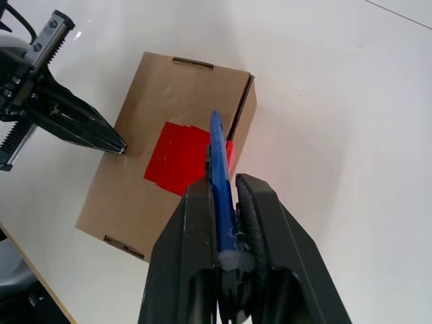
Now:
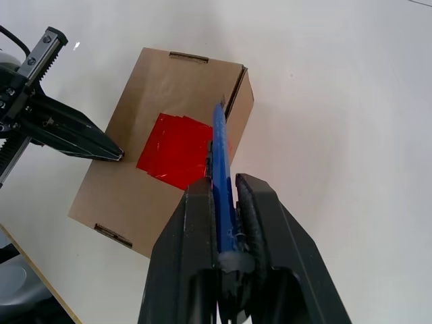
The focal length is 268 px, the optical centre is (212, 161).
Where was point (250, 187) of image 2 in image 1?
on the gripper
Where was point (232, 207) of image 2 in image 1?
on the gripper
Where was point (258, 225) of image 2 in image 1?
on the gripper
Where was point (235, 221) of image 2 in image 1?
on the gripper
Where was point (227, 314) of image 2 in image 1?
on the gripper
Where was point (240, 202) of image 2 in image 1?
on the gripper
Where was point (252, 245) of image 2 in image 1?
on the gripper
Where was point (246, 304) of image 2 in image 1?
on the gripper
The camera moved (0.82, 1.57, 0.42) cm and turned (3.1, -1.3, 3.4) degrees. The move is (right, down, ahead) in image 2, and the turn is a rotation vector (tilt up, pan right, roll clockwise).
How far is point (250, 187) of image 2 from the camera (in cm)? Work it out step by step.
Match in image 1: it moves with the camera, so can't triangulate
Estimated depth: about 7.7 cm
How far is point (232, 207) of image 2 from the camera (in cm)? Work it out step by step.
Match in image 1: it moves with the camera, so can't triangulate
Estimated depth: about 8.0 cm
